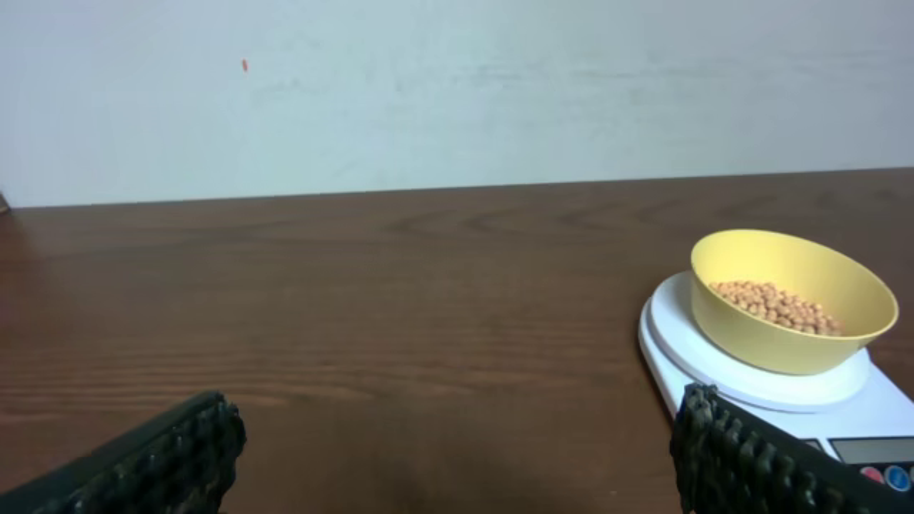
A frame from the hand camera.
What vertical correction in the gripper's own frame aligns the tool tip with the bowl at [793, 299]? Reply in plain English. The up/down offset of the bowl at [793, 299] from the tool axis, in the end effector's frame, is 10.6 centimetres down.
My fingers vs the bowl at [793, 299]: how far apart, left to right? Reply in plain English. Laterally, the bowl lies away from the gripper tips by 24.7 centimetres right.
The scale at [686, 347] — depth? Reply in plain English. The scale is at a depth of 31.3 centimetres.
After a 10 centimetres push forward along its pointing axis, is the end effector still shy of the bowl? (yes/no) yes
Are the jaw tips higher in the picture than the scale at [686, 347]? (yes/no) No.
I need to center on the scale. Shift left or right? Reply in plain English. In this image, the scale sits on the gripper's right.
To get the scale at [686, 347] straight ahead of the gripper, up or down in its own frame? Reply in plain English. In the tool frame, pointing straight at the scale at [686, 347] requires the gripper to move down.
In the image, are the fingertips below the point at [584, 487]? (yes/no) No.
